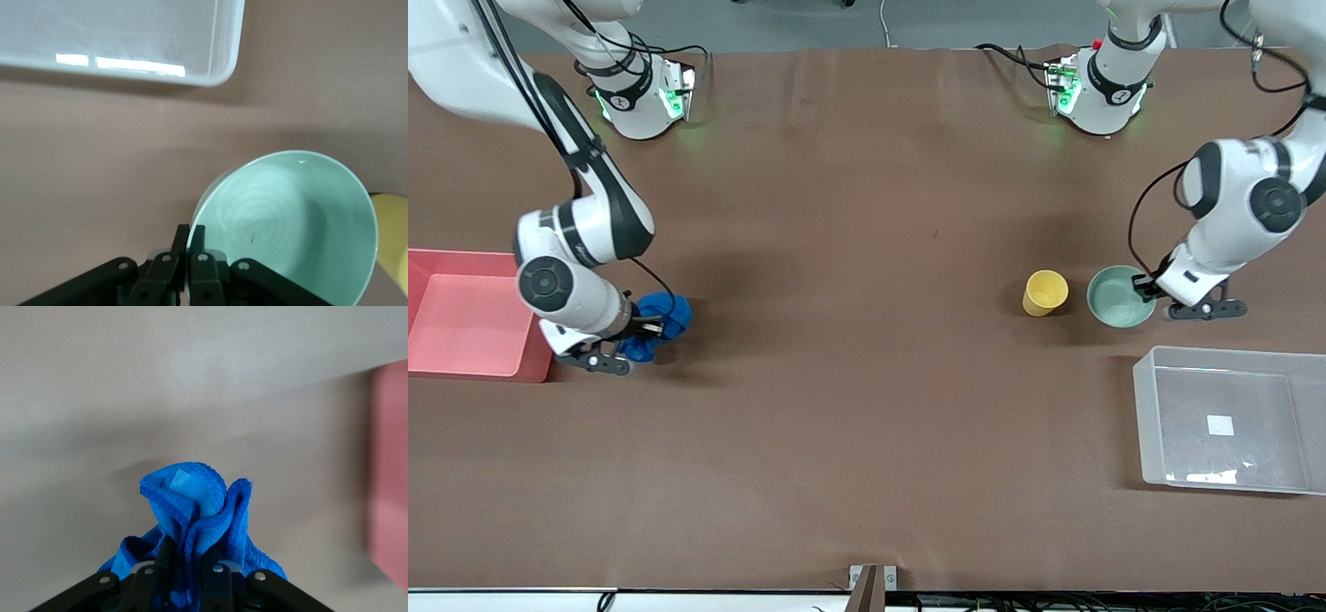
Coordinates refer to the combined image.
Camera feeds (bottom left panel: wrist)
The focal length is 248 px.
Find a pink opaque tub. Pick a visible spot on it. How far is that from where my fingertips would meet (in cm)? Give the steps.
Where the fingertips would meet: at (189, 549), depth: about 16.4 cm
Pink opaque tub: at (389, 472), depth: about 22.9 cm
Ahead = object depth - fingertip depth = 22.9 - 16.4 = 6.5 cm
Right of the fingertips: about 18.3 cm
Down from the fingertips: about -4.8 cm
Straight-line distance = sqrt(ahead^2 + right^2 + down^2) = sqrt(6.5^2 + 18.3^2 + (-4.8)^2) = 20.0 cm
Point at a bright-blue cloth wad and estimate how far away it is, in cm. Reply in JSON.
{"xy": [191, 504], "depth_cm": 12.9}
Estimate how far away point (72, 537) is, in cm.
22.5
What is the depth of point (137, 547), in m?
0.147
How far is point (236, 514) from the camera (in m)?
0.134
